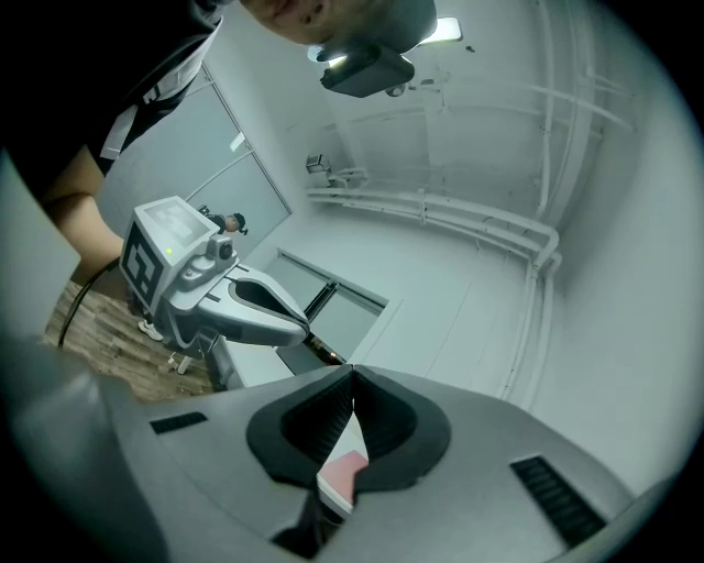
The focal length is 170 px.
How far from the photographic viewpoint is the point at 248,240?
8.048 ft

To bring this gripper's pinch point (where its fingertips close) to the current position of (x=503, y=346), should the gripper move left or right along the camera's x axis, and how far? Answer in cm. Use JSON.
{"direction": "right", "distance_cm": 118.8}

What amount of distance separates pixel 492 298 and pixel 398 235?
4.257 feet

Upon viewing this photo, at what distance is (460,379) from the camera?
1.012 metres

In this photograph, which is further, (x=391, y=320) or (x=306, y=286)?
(x=306, y=286)

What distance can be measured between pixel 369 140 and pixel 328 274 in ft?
7.387

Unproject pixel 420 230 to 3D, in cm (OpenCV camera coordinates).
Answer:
(85.1, -63.5, 203.4)

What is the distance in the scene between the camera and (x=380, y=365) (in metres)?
1.256

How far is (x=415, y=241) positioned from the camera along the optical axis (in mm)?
1952

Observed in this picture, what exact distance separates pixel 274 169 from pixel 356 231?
178.8 centimetres

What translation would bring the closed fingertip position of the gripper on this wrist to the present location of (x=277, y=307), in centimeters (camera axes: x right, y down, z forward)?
(-8.2, -2.1, 7.5)

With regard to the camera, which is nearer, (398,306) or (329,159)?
(398,306)

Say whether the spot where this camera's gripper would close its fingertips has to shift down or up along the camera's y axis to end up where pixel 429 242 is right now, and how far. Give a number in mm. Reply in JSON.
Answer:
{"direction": "up", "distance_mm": 494}

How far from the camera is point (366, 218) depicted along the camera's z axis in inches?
99.60

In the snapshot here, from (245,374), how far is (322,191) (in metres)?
2.724

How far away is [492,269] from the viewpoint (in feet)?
4.657

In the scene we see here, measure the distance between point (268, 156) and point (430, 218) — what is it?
2.680 meters

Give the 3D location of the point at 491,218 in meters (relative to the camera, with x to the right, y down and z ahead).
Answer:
(1.466, -0.659, 1.448)

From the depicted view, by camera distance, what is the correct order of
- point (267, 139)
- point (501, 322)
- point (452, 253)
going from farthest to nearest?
point (267, 139) → point (452, 253) → point (501, 322)

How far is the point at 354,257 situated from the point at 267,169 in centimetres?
210.7

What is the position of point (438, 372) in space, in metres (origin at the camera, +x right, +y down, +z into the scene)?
(0.633, 0.705, 1.098)

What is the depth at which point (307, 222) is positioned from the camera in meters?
3.020

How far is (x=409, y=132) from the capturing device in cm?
181.8

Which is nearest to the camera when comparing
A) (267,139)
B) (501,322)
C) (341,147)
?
(501,322)

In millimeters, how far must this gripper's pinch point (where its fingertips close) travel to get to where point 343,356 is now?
1641

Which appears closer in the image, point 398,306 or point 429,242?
point 398,306

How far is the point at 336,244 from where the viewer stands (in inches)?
92.47
